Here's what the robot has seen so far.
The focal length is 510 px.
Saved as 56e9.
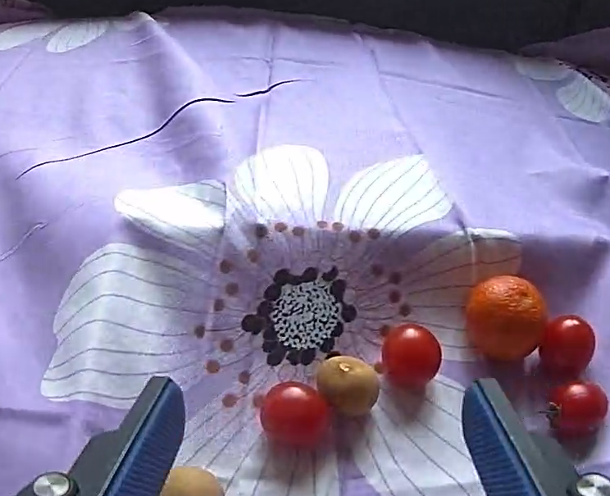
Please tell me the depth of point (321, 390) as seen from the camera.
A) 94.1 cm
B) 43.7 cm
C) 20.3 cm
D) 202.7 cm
C
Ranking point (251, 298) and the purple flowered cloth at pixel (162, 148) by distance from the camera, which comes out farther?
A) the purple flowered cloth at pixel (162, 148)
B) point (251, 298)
A
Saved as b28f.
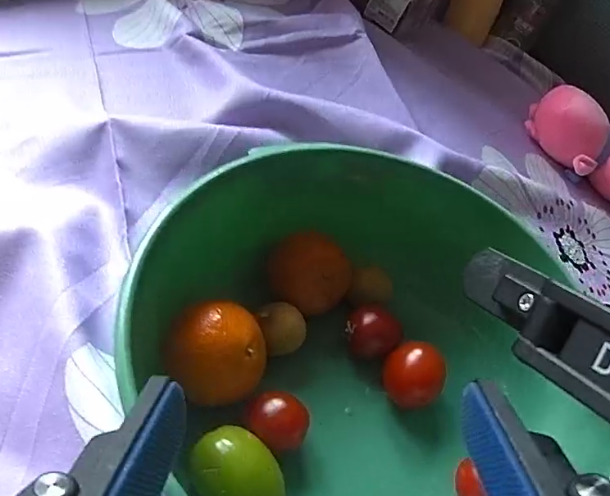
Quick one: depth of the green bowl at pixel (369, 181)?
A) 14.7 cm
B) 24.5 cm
B
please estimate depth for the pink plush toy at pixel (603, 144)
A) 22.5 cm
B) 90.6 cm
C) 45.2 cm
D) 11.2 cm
C
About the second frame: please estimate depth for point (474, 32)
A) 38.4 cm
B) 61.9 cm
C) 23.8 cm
B
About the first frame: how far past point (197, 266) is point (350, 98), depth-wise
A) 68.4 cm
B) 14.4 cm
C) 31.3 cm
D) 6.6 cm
B
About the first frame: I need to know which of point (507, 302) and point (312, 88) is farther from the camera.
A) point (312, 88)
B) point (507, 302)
A
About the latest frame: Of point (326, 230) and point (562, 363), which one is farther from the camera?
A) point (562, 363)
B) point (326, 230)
B
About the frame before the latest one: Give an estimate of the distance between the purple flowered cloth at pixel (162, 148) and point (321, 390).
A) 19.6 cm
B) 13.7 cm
A
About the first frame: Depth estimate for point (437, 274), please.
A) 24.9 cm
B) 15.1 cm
A
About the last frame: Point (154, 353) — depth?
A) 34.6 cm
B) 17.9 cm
B
